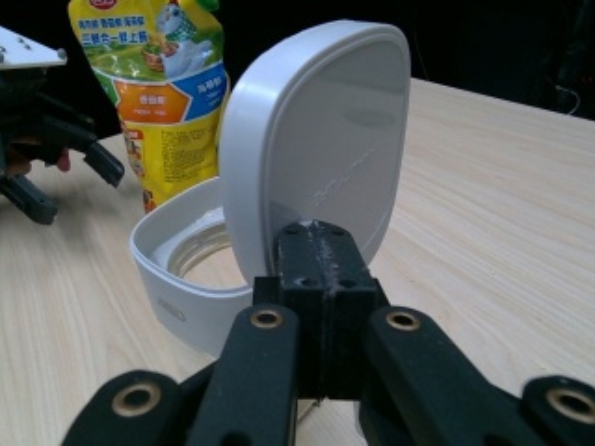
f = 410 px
Please tell me the depth of the lid at 315,140 as seen from the camera.
=> 10.9 cm
Determine whether the spot at pixel 549,175 is positioned at a distance of less than 20 cm from the camera.
=> no
From the camera, how far is the spot at pixel 190,257?
=> 19.9 cm
Please give distance of the pouch at 157,84 from the spot at pixel 190,257.
=> 13.2 cm
am i right that the spot at pixel 203,51 is further from camera than the spot at pixel 450,145
=> no
What's the camera depth reading for the spot at pixel 417,129?
=> 48.0 cm
